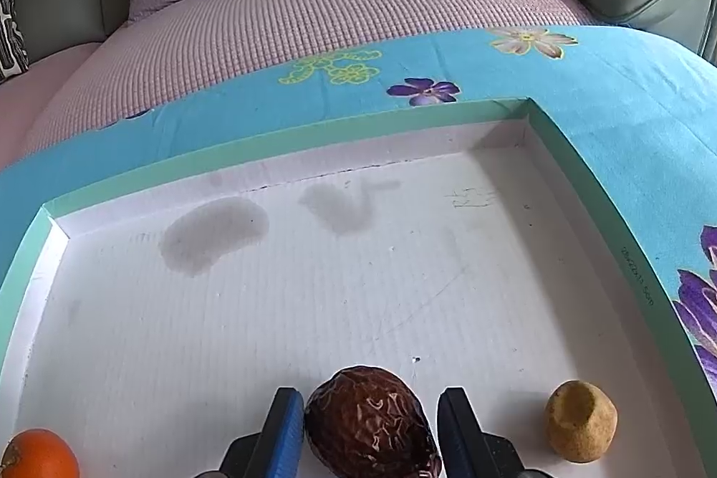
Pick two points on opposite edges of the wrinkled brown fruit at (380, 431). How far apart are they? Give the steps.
Real span ≈ 3.3 cm
Endpoints: (337, 475), (416, 396)
Span in the image = √((416 − 337)² + (475 − 396)²) = 112 px
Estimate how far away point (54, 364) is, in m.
0.18
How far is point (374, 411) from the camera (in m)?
0.12
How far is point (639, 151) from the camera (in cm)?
21.4
